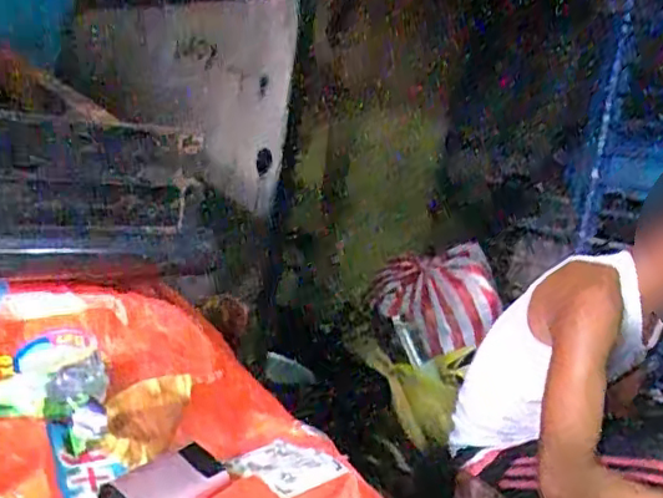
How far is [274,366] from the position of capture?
1.53 metres

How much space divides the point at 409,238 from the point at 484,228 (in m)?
0.24

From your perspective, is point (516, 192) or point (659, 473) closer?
point (659, 473)

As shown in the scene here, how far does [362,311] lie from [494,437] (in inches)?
16.98

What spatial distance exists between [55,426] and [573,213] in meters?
1.56

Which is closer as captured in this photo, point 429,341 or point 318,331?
point 318,331

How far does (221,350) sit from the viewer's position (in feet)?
2.27

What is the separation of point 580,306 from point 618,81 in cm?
74.2

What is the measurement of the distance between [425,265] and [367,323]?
236 mm

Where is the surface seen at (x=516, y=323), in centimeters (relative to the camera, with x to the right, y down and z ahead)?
(32.7, 13.1, 124.3)

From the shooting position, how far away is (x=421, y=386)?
1615 millimetres

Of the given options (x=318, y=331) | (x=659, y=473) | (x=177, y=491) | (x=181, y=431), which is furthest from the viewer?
(x=318, y=331)

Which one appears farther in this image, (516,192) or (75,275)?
(516,192)

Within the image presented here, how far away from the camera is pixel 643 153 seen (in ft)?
5.53

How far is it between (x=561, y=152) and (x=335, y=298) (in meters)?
0.67

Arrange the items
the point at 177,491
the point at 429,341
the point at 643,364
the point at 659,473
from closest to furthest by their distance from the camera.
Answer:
the point at 177,491 → the point at 659,473 → the point at 643,364 → the point at 429,341

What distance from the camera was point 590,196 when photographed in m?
1.77

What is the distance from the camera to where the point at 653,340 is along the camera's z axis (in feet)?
3.98

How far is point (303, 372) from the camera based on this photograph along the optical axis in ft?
5.11

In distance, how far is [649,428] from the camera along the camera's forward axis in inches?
54.33

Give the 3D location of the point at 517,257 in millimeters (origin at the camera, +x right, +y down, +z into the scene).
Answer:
(493, 21, 1865)

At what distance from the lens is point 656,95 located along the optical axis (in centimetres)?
160.4

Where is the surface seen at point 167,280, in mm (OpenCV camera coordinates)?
(-185, 36, 796)
